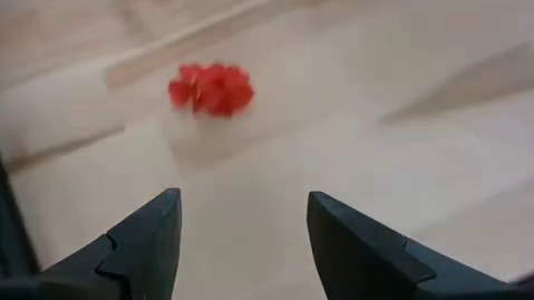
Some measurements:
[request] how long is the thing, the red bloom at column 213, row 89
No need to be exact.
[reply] ~6cm
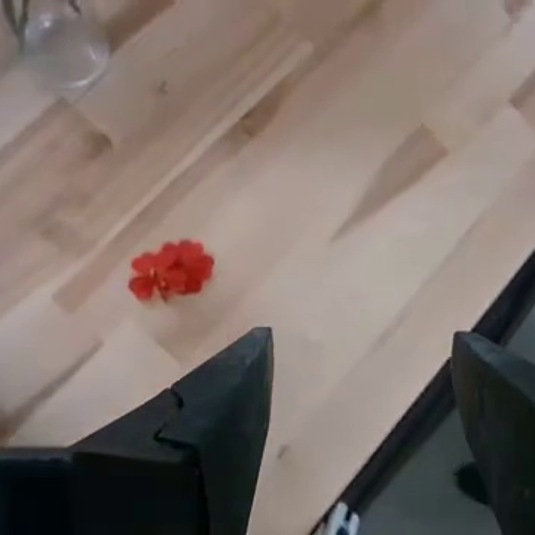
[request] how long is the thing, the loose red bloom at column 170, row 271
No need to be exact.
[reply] ~5cm
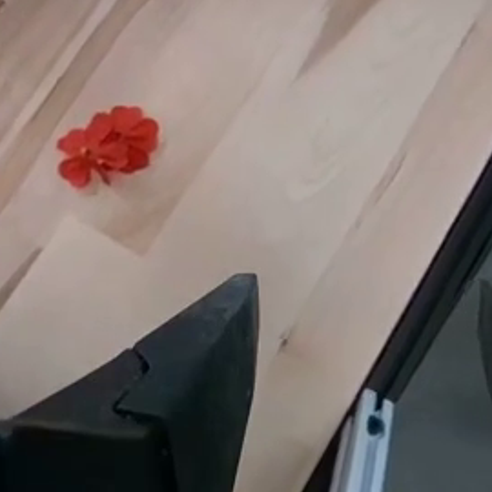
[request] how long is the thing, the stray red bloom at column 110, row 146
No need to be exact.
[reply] ~6cm
